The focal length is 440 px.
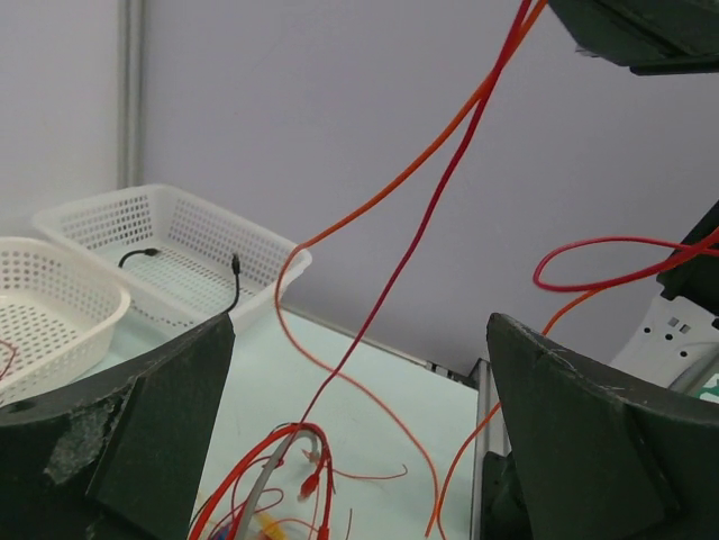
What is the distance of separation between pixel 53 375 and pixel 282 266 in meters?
0.37

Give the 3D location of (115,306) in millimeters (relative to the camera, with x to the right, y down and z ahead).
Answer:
(-320, 43, 561)

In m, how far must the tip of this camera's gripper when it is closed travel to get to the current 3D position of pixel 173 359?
0.06

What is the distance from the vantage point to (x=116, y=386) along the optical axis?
0.09m

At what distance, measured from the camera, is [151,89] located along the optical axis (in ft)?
2.43

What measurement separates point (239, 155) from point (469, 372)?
56.0 cm

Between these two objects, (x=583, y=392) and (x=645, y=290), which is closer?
(x=583, y=392)

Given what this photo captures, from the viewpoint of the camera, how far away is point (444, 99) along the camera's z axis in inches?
24.64

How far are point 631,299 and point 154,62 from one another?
0.86 meters

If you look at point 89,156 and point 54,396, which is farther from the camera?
point 89,156

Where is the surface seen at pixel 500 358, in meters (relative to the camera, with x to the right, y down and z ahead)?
(0.043, 0.026, 0.136)

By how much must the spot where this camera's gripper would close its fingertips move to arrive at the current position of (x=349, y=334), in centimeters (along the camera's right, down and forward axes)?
(-2.2, 9.2, 64.0)

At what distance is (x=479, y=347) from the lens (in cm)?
78.6

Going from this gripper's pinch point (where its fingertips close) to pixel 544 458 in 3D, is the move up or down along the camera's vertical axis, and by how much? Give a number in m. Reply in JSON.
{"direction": "down", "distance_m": 0.026}

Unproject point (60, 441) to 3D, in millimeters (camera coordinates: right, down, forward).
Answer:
(-45, 25, 65)

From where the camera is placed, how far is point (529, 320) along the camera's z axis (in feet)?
2.42

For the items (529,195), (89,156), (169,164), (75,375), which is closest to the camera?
(75,375)

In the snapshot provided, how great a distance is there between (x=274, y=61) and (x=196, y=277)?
14.93 inches

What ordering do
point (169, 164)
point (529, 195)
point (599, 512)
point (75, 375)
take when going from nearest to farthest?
point (599, 512)
point (75, 375)
point (529, 195)
point (169, 164)

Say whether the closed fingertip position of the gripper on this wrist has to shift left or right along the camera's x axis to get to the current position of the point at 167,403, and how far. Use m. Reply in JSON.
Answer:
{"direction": "left", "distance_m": 0.043}

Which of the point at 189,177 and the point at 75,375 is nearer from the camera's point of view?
the point at 75,375

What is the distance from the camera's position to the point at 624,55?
0.435 ft

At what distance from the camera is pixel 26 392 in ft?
1.47

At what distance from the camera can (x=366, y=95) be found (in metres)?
0.65

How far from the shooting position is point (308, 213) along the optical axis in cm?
76.1

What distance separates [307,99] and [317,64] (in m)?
0.05

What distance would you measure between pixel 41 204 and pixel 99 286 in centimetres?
20.7
